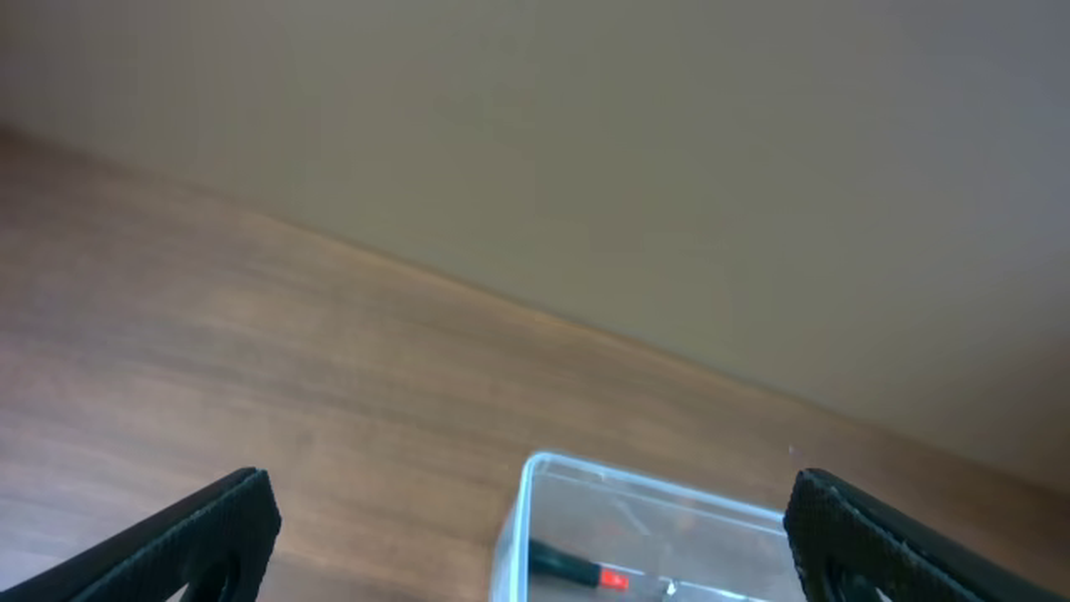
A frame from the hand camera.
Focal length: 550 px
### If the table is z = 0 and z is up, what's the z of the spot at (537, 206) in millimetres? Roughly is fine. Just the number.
128

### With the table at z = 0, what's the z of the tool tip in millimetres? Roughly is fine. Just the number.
300

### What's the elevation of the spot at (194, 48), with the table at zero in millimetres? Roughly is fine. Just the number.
158

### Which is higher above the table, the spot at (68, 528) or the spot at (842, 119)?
spot at (842, 119)

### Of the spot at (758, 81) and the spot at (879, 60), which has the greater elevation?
spot at (879, 60)

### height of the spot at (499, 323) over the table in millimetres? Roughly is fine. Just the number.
0

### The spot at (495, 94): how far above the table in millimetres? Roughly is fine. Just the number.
228

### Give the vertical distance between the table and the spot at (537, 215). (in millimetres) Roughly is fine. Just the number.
118

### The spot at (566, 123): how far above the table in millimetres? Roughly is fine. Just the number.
228

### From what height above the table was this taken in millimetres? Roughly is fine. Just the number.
377

